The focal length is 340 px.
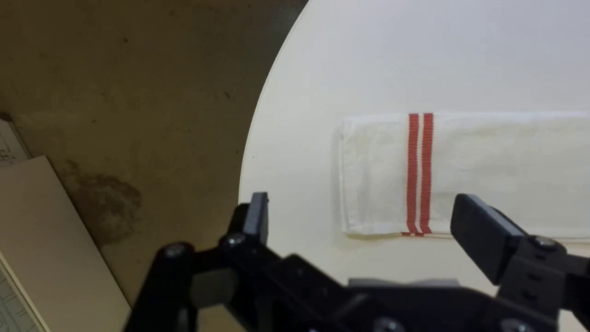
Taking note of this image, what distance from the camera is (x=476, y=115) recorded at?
340 millimetres

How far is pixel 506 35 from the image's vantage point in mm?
317

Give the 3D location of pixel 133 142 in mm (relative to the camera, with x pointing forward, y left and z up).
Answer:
(1231, 596, 89)

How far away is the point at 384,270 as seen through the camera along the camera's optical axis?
0.408 m

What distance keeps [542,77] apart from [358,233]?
0.241 metres

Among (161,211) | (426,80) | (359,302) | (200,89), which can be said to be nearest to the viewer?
(359,302)

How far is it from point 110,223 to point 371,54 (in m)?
1.362

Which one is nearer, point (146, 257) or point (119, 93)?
point (119, 93)

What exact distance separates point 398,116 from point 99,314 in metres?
1.498

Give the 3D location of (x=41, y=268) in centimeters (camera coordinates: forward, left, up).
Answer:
(119.7, 90.5, -35.7)

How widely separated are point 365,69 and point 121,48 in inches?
41.62

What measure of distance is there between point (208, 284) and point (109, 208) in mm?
1429

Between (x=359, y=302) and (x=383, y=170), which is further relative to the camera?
(x=383, y=170)

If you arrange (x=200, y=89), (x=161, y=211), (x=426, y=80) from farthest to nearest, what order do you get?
(x=161, y=211) → (x=200, y=89) → (x=426, y=80)

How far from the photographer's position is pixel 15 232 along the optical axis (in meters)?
1.146

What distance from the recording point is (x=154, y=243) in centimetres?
136.2

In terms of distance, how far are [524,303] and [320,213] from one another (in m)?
0.319

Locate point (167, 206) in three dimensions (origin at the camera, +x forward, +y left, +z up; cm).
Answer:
(129.3, 49.6, -15.1)

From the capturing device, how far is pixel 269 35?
1.024 m

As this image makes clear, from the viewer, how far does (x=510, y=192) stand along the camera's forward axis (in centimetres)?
35.1

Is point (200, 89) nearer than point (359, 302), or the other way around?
point (359, 302)

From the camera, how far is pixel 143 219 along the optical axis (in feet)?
4.376

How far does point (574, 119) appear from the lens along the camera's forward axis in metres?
0.325
